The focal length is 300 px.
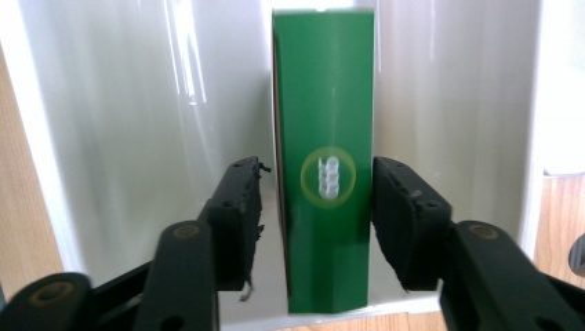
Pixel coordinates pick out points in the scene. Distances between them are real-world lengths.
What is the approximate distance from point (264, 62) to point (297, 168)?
0.143 metres

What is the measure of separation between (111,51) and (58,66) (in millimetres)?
77

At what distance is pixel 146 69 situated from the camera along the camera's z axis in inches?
8.25

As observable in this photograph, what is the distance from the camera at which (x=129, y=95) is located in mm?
201

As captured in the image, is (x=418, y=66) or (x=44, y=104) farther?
(x=418, y=66)

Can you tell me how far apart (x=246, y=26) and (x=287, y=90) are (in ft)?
0.473

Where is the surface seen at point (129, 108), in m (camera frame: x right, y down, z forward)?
(-0.108, -0.038, 0.198)

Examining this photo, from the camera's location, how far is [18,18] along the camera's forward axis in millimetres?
91

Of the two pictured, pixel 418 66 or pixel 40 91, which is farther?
pixel 418 66

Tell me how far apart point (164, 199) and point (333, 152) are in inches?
6.95

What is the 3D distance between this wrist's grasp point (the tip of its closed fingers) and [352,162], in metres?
0.031

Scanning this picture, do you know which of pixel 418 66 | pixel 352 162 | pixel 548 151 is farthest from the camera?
pixel 548 151

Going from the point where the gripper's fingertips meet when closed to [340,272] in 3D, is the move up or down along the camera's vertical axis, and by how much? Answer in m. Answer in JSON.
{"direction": "down", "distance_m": 0.031}

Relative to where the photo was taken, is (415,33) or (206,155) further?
(206,155)

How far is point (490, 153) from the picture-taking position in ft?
0.416

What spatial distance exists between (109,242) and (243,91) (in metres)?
0.133

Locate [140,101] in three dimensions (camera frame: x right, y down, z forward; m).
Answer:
(-0.107, -0.045, 0.210)

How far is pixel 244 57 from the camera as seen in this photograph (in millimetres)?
216

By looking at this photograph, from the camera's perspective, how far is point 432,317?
0.277 m

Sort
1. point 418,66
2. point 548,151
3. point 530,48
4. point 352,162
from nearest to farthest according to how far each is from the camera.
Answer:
point 352,162
point 530,48
point 418,66
point 548,151

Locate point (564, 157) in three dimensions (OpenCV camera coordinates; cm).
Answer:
(20.5, -0.5, 22.4)

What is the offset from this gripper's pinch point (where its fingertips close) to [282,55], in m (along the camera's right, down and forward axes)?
(-0.012, -0.039, -0.022)

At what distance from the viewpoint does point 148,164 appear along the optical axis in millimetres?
217

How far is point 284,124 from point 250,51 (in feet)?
0.464

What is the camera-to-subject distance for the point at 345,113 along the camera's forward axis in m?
0.094

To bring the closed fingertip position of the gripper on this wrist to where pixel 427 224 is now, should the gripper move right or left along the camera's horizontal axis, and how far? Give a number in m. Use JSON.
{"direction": "right", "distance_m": 0.022}

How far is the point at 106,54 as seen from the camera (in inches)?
6.63
